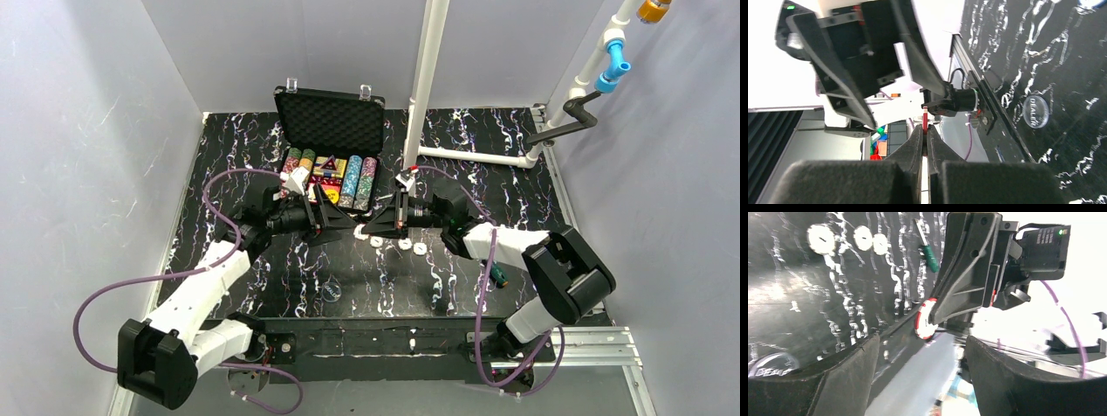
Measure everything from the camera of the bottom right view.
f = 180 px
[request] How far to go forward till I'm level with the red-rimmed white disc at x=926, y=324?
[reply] About 2.0 centimetres.
